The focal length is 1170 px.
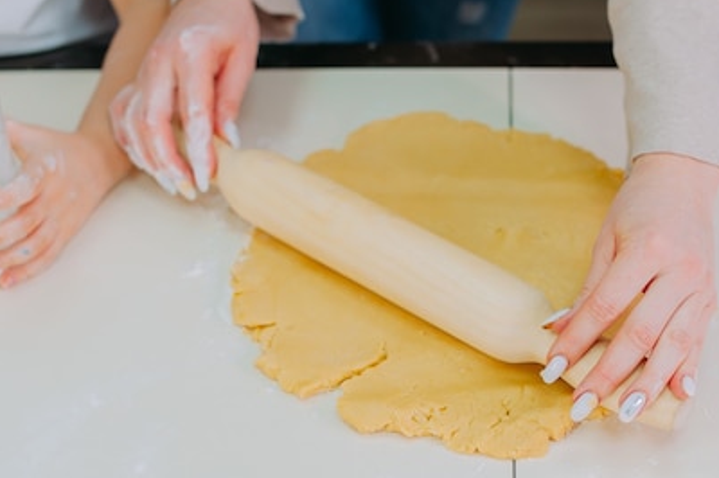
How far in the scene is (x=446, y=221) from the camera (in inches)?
40.1

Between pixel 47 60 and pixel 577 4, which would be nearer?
pixel 47 60

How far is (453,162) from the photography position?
1.09m

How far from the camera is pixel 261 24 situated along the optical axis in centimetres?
124

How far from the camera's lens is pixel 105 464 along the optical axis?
0.85 meters

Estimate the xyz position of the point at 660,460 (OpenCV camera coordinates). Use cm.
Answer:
(22, 16, 82)

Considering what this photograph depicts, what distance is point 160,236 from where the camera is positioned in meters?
1.06

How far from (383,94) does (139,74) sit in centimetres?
25

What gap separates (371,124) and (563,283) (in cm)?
29

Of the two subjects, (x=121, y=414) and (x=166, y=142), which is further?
(x=166, y=142)

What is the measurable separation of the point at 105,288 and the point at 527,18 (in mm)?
1489

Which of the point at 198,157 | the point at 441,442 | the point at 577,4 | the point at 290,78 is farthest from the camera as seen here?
the point at 577,4

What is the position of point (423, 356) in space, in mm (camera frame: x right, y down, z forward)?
(50, 92, 904)

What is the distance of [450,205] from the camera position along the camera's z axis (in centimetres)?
104

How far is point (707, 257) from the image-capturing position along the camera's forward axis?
0.87 m

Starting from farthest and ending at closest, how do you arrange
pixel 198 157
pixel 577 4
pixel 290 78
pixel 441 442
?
pixel 577 4
pixel 290 78
pixel 198 157
pixel 441 442

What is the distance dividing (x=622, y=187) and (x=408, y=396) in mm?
240

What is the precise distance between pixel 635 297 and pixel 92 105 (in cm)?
58

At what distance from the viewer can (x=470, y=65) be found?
1219 millimetres

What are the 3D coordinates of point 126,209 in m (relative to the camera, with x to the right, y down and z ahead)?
(-0.22, -0.03, 1.09)

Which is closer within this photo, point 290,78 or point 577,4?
point 290,78

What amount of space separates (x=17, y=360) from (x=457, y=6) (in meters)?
0.81

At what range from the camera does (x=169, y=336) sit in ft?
3.12
